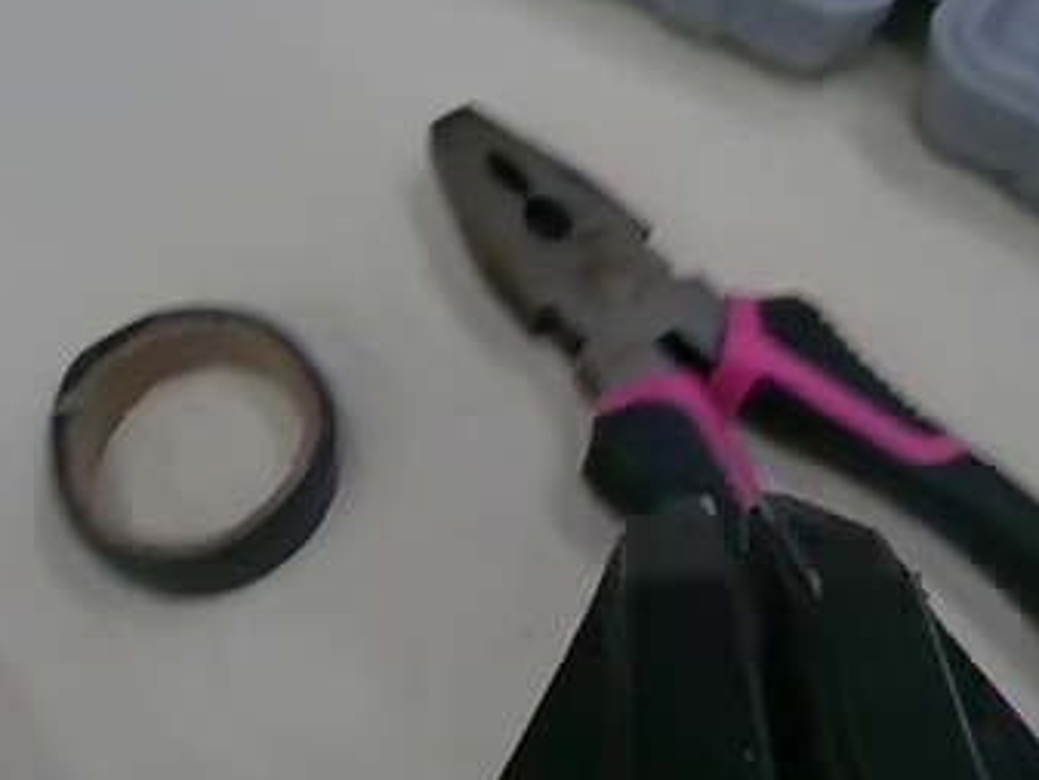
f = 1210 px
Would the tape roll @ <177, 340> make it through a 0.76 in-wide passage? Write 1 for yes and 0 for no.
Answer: 0
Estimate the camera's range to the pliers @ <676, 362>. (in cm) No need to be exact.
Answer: Looks like 19 cm.
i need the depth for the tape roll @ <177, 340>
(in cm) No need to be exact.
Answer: About 19 cm from the camera.
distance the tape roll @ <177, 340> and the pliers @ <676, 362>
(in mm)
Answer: Roughly 79 mm.
